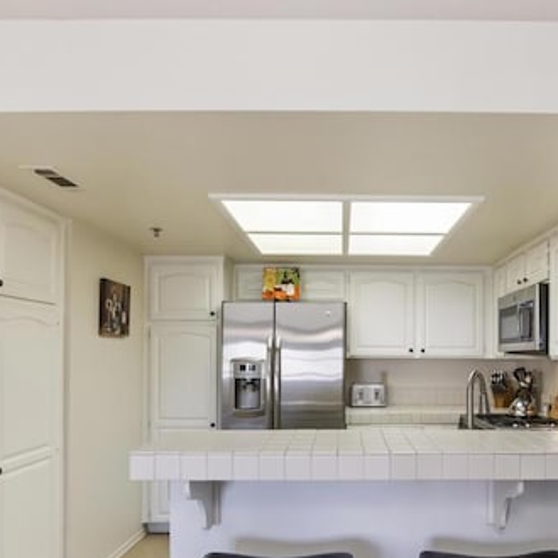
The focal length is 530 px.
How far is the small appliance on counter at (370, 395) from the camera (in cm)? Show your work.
Opposite edges: (350, 395), (386, 395)
Physical span: about 31.3 cm
Apparent span = 386 - 350 = 36 px
Distance = focal length * physical span / apparent span = 530 * 31.3 / 36 = 460.8 cm
